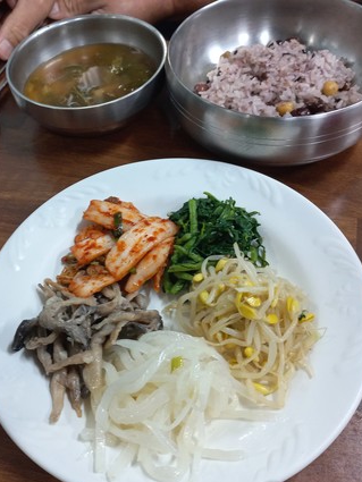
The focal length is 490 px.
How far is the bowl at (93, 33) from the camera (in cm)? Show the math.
Opposite edges: (6, 71), (162, 71)
Physical size ≈ 14.3 cm
Size in pixels = 162 - 6 = 156 px
Depth = focal length × physical size / size in pixels = 490 × 14.3 / 156 = 44.9 cm
